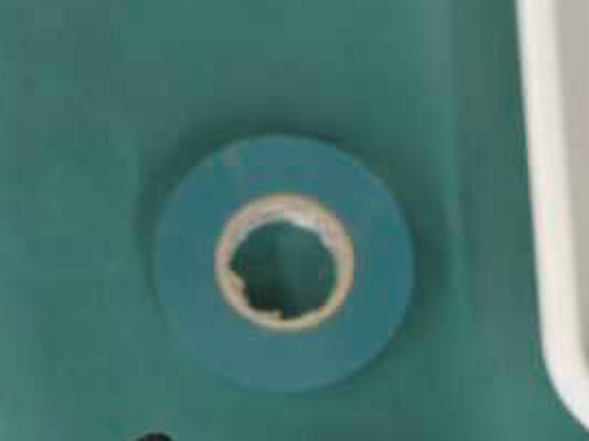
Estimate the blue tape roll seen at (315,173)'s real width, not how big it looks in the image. 6.9cm
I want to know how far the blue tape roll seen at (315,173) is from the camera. 38.8cm
